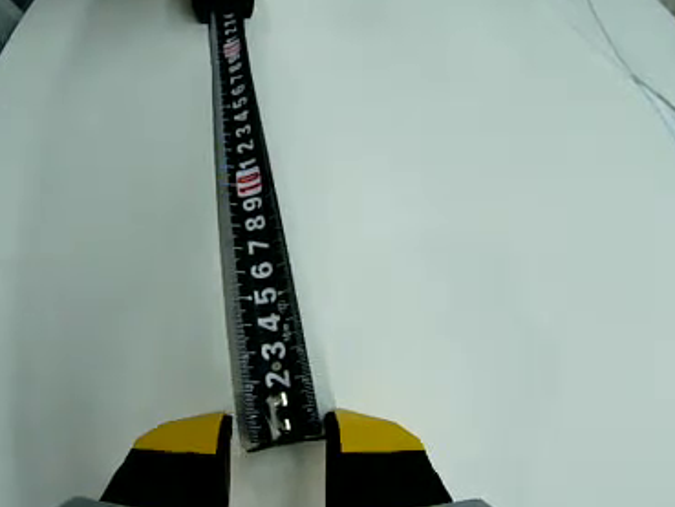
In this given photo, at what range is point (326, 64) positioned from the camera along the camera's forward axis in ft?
0.678

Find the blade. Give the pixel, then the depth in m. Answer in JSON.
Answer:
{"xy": [253, 215], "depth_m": 0.150}

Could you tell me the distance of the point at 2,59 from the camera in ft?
0.622

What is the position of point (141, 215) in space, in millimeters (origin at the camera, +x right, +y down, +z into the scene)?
(-86, -16, 154)

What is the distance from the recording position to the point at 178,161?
0.549 ft

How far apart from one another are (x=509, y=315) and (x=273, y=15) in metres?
0.230

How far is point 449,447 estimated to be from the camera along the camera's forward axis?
0.134m

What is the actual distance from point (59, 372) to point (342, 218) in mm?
137

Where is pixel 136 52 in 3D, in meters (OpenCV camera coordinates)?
(-0.125, -0.128, 0.198)

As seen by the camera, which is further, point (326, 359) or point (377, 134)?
point (377, 134)

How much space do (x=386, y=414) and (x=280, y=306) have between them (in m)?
0.058

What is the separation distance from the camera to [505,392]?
14.6 cm

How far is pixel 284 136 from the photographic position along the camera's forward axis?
0.181 m

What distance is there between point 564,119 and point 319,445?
24.2 centimetres

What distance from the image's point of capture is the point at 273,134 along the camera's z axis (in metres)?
0.180

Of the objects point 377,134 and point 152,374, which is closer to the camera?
point 152,374

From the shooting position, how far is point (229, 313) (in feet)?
0.460

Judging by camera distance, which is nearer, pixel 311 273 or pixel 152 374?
pixel 152 374
